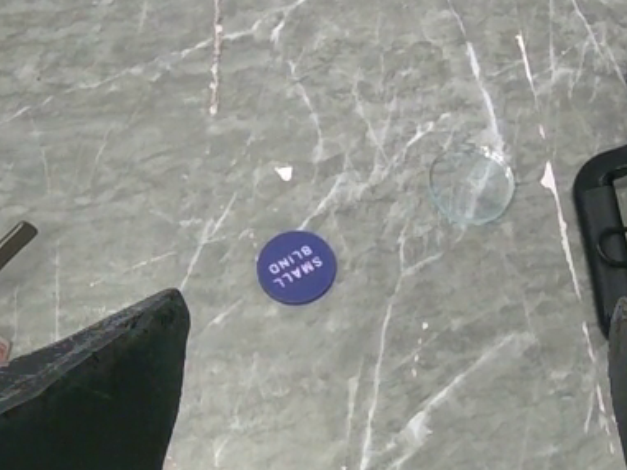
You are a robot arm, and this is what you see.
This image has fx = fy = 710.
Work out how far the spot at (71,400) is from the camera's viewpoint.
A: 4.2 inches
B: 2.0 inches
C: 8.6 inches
A
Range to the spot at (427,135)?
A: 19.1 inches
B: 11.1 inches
A
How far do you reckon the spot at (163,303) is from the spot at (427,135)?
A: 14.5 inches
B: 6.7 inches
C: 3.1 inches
A
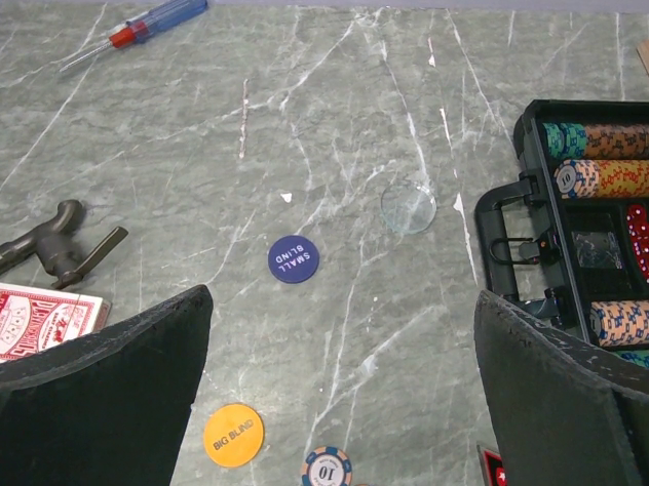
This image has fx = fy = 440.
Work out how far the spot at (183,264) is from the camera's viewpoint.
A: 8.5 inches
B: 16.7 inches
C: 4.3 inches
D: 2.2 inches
B
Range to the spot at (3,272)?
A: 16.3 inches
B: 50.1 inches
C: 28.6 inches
A
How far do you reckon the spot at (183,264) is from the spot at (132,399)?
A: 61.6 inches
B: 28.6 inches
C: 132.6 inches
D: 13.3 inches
D
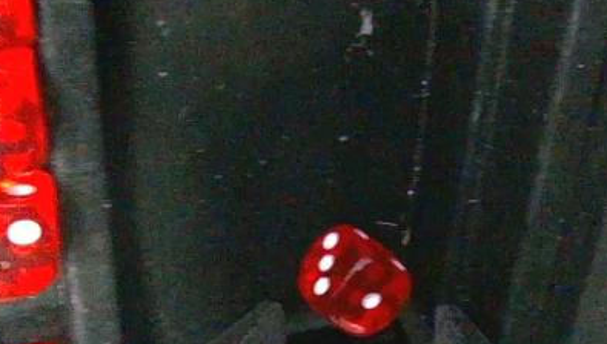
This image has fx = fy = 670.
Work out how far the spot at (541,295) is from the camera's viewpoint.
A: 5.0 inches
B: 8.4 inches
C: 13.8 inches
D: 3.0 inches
A
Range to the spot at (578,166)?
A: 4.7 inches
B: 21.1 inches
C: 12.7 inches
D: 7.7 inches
A
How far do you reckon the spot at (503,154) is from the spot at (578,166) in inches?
0.6 inches
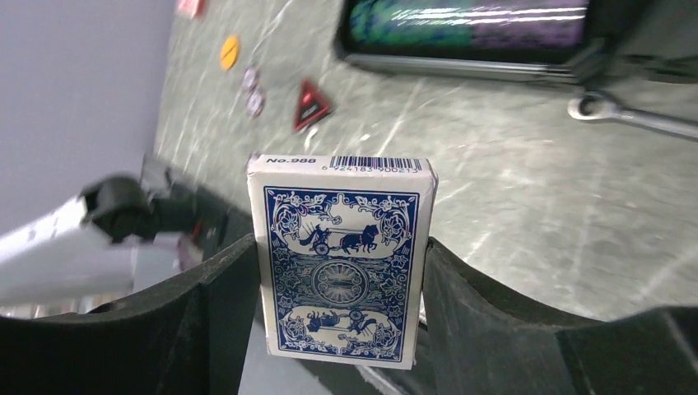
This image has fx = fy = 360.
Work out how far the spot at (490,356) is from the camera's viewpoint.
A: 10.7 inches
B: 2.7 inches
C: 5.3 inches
B
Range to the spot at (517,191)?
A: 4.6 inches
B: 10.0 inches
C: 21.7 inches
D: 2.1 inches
B
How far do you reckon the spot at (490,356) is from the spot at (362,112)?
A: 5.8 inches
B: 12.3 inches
B
